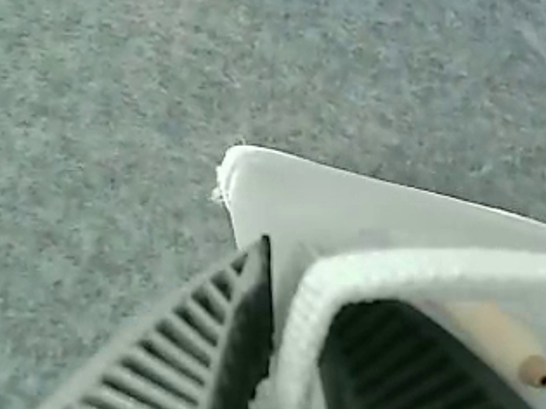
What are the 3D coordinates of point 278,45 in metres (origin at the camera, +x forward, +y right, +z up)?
(0.368, 0.002, 0.075)

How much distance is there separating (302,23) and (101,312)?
0.17 metres

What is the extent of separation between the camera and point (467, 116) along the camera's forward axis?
0.36 metres

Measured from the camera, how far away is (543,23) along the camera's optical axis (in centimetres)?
39.5

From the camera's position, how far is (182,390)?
101 mm

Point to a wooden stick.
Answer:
(493,335)

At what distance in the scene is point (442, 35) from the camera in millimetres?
383

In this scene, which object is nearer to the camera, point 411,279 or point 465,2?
point 411,279

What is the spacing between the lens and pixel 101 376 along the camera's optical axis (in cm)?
10.3

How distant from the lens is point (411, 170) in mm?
346

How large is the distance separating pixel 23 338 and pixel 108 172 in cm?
7.3

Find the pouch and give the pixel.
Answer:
(392, 227)

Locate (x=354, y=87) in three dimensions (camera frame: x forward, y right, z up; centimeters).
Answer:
(36.3, 3.8, 5.5)

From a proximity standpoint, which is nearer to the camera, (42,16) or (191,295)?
(191,295)

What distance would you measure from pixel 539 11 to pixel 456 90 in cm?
7.5

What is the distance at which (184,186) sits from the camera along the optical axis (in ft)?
1.09

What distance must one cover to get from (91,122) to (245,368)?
0.24 meters

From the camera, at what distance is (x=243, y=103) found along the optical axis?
0.35 metres
